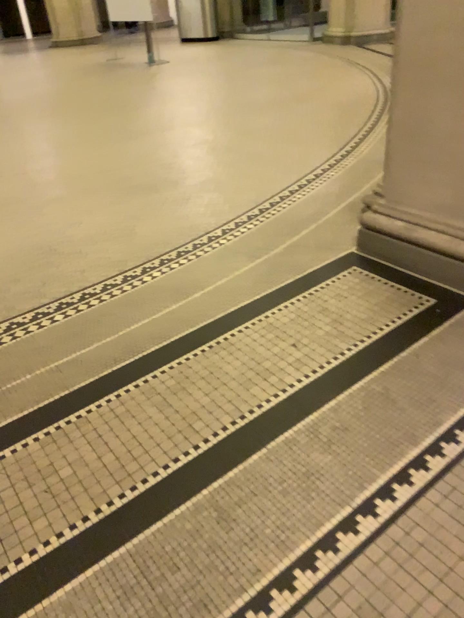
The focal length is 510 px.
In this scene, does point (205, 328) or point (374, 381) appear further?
point (205, 328)

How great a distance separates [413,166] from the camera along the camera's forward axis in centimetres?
241

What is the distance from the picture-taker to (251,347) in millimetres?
2133

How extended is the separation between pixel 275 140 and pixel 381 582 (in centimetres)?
414

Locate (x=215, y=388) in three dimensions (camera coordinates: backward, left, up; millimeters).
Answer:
(-1937, 60, -330)

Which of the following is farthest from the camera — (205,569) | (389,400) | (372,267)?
(372,267)

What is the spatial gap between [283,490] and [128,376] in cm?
81

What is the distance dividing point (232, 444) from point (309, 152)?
328 centimetres

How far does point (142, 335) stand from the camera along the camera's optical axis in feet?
7.44

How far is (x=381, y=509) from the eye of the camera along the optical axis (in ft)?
4.73

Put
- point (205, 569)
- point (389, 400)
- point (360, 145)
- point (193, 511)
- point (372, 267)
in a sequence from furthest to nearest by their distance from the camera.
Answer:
1. point (360, 145)
2. point (372, 267)
3. point (389, 400)
4. point (193, 511)
5. point (205, 569)

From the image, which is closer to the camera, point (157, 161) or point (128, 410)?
point (128, 410)

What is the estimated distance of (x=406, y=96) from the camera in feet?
7.51

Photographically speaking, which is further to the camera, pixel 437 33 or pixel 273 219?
pixel 273 219

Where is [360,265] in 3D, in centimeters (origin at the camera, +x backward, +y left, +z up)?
(-266, -68, 19)

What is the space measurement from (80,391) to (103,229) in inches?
63.4

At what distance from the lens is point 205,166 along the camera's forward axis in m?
4.27

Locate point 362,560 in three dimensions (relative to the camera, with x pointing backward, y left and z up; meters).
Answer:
(-1.32, -0.34, -0.67)

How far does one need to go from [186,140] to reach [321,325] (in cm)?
335

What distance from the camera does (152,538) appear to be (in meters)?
1.42

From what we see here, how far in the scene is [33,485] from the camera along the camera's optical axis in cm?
162

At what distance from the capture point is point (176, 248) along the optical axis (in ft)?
9.81

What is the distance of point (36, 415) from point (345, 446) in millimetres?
1115
